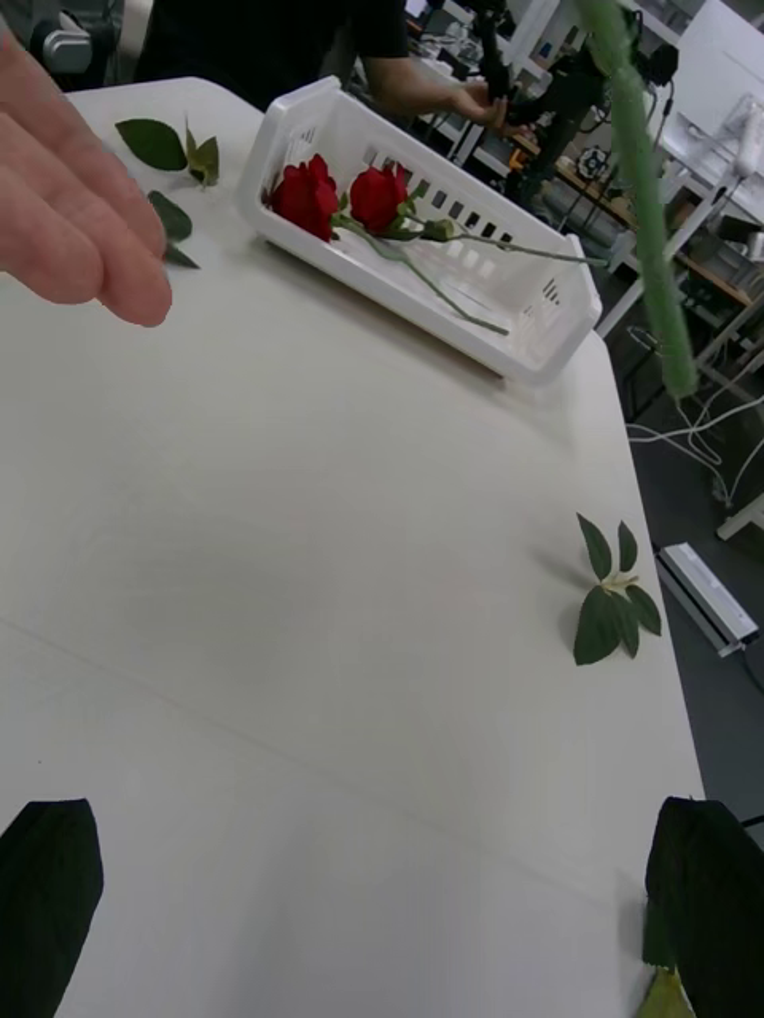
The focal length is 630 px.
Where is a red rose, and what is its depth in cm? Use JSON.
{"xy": [374, 199], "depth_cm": 71.2}
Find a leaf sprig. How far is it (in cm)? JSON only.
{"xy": [152, 143], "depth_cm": 61.6}
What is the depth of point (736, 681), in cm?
191.9
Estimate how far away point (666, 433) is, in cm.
302.6
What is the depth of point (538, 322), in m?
0.734
